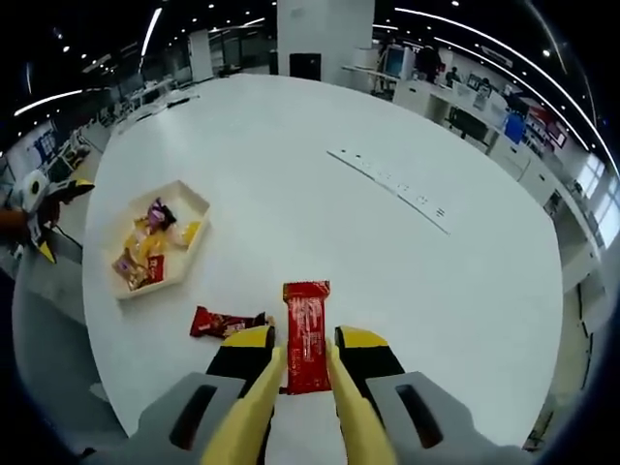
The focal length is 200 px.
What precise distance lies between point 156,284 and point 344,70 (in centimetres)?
302.8

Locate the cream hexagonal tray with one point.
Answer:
(178, 263)

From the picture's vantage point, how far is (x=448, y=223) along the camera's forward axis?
0.296 metres

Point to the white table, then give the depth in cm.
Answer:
(320, 213), 29.9 cm

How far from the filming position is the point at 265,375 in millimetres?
60

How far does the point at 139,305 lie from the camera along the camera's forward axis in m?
0.199

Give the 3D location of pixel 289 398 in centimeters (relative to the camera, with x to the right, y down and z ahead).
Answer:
(-1.7, 15.9, 15.6)

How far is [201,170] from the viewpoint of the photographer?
1.217ft

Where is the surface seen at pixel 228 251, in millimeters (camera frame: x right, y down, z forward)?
(-103, 18, 257)

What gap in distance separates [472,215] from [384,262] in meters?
0.253

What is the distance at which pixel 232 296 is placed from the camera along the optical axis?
22.0cm

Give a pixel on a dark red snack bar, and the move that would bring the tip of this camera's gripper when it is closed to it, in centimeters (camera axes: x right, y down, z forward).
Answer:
(225,321), offset (-9.4, 3.0, 5.7)

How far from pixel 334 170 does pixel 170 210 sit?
0.298 m

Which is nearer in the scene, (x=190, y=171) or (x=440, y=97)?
(x=190, y=171)

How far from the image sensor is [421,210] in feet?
1.017

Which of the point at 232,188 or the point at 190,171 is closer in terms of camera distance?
the point at 232,188

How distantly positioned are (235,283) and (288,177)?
0.206 metres

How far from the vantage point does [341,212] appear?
0.990 feet

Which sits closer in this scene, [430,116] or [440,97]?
[440,97]

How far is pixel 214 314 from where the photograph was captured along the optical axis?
19.1cm
